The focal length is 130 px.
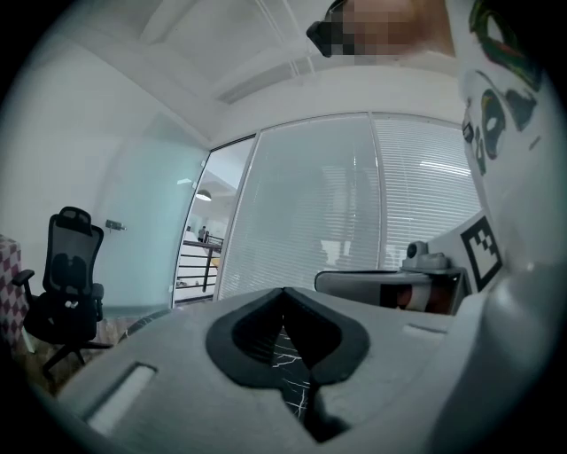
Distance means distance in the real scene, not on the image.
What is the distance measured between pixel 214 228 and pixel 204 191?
2.425 ft

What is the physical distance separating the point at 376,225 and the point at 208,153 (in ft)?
7.354

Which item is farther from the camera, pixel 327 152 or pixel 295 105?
pixel 295 105

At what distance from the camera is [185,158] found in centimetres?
141.2

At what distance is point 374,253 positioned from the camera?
2.185ft

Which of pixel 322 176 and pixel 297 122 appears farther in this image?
pixel 297 122

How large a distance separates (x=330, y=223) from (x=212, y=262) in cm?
236.3

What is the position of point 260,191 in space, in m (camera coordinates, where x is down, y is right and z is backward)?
(-0.277, -0.197, -1.099)

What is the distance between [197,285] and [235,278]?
64.70 inches

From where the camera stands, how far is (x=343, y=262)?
72.3cm

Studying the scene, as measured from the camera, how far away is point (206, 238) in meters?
2.228

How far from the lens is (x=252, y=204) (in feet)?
3.601

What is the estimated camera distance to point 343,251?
0.740m

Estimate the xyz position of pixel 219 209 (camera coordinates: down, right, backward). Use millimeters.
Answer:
(-301, -1279, -2510)

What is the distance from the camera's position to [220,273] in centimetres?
103.4

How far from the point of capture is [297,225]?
894 millimetres

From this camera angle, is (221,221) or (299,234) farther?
(221,221)
